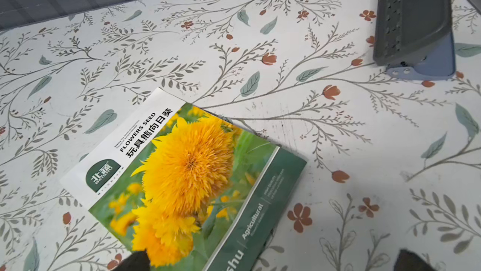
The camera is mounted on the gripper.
How far left or right should I steer the arm to line up with the sunflower packet seen at <185, 183>, in centimeters? Leave out the unit. Positive means right.
-7

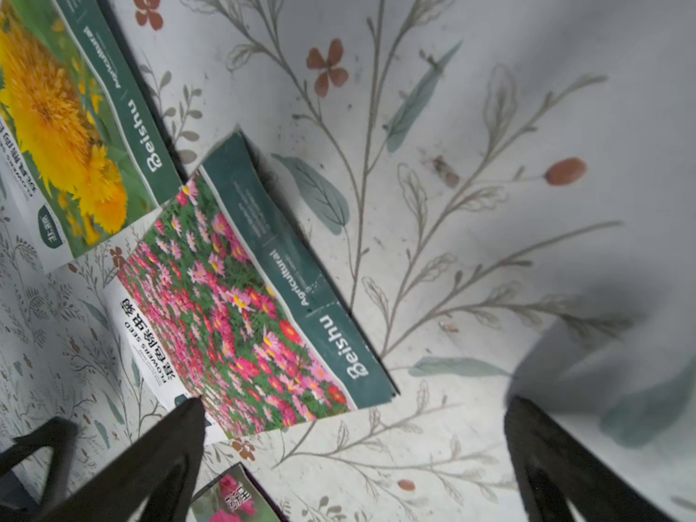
How far left or right should I steer the arm to line up with the sunflower packet seen at <91, 173>, in centimeters? Leave out the unit. Use signs: + is right.
-15

